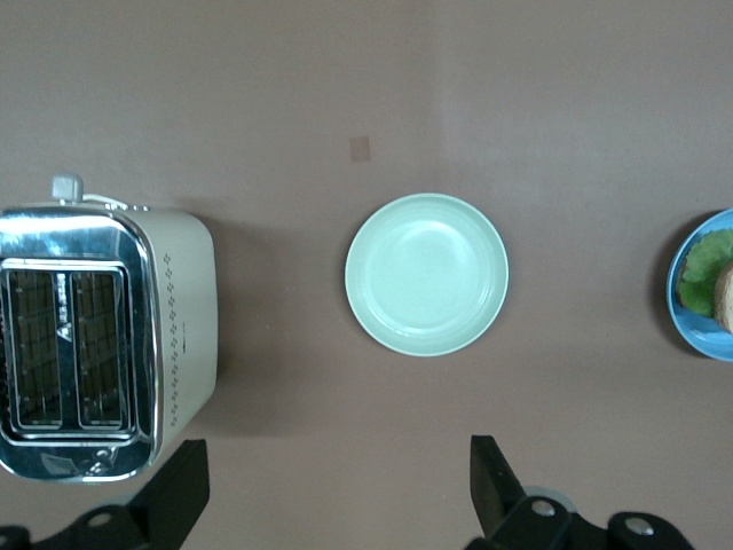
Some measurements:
(1) Who's farther from the camera here, the point at x=72, y=238 or the point at x=447, y=69? Use a full sentence.
Solution: Between the point at x=72, y=238 and the point at x=447, y=69, the more distant from the lens is the point at x=447, y=69.
(2) Give me the range from the camera to the point at x=540, y=94. (Unit: centimetres) Use a full sentence.
Solution: Relative to the camera, the point at x=540, y=94 sits at a depth of 54 centimetres.
(3) Guess how far the point at x=569, y=24 is from the lens. (Unit: centimetres) Use a full sentence.
Solution: The point at x=569, y=24 has a depth from the camera of 53 centimetres.
(4) Looking at this photo, what's the depth of the point at x=415, y=26? (Unit: centimetres) Use a full sentence.
Solution: In this image, the depth of the point at x=415, y=26 is roughly 52 centimetres.
(5) Give me the range from the camera to the point at x=613, y=18. (Unit: centimetres) Use a full sentence.
Solution: Looking through the camera, the point at x=613, y=18 is about 53 centimetres away.
(6) Could you work out the distance between the point at x=447, y=69 and the point at x=613, y=18? (Unit: centimetres) Use a full sentence.
Solution: The segment joining the point at x=447, y=69 and the point at x=613, y=18 has a length of 21 centimetres.
